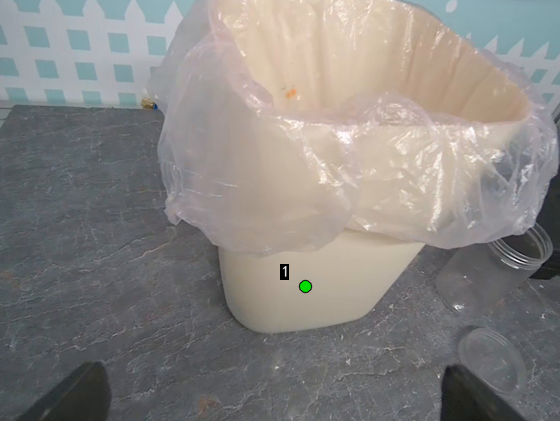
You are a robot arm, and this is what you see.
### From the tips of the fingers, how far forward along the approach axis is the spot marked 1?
16.1 centimetres

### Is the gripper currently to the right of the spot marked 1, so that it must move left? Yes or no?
no

